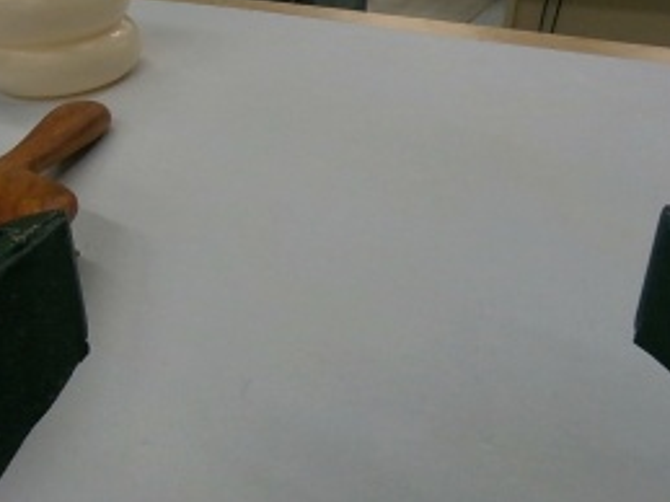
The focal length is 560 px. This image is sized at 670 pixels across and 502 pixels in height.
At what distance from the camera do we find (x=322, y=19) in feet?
1.518

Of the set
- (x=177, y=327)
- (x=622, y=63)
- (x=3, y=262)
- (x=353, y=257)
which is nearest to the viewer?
(x=3, y=262)

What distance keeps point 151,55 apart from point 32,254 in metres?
0.369

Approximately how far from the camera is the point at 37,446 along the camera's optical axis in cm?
15.5

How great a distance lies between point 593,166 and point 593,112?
0.199 ft

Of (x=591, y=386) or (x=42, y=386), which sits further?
(x=591, y=386)

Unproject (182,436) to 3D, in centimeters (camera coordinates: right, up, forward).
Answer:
(-4.3, -5.2, 15.7)

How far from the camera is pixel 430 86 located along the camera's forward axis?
1.127 ft

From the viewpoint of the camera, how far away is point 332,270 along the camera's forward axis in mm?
212

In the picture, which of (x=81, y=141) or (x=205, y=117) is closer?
(x=81, y=141)

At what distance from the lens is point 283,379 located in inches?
6.79

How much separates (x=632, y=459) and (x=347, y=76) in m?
0.278

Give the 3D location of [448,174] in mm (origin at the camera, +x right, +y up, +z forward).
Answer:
(53, 36, 262)

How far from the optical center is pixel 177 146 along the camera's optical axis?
292 millimetres

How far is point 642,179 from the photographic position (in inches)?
9.97

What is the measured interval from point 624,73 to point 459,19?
2678 mm

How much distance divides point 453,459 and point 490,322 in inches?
2.10

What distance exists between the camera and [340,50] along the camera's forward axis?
0.402m

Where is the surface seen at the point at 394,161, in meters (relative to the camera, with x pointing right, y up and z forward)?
(0.029, 0.044, 0.274)

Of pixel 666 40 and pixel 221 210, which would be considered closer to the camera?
pixel 221 210

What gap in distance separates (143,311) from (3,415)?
130 mm

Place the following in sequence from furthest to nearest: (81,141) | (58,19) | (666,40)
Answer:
(666,40) → (58,19) → (81,141)

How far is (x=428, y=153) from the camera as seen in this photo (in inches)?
10.97
